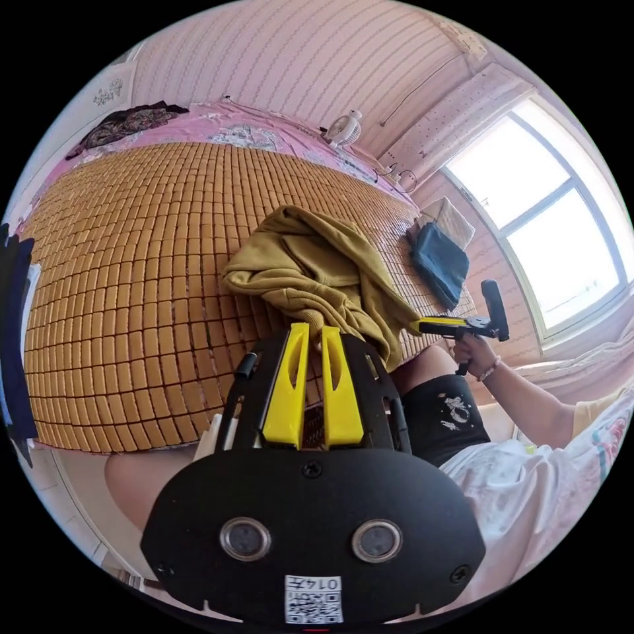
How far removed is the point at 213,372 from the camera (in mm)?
234

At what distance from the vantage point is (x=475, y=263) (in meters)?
1.338

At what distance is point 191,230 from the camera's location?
10.94 inches

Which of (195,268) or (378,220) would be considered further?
(378,220)

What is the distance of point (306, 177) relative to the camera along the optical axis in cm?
55.0

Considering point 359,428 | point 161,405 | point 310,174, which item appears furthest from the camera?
point 310,174

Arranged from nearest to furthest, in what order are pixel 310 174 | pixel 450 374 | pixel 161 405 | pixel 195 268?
pixel 161 405 < pixel 195 268 < pixel 450 374 < pixel 310 174

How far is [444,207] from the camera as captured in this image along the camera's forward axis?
25.10 inches

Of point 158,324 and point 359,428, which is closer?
point 359,428

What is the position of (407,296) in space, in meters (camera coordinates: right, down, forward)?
(0.273, -0.083, 0.547)

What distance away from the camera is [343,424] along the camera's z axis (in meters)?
0.064

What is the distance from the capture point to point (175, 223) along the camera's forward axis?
26.7 cm

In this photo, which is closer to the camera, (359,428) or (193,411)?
(359,428)

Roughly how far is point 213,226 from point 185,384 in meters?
0.296

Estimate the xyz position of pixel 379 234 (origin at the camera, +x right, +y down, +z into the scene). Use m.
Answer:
(0.215, -0.323, 0.618)

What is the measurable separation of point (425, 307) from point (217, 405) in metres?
0.652

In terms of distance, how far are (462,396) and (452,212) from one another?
79.8 centimetres

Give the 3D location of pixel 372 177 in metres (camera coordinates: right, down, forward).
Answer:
(0.330, -0.929, 0.951)

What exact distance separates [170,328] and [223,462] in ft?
0.856

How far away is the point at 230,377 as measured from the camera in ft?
0.798

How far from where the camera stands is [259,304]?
30.2 centimetres

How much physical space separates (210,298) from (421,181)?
2.247 metres

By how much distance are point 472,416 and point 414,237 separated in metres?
0.718
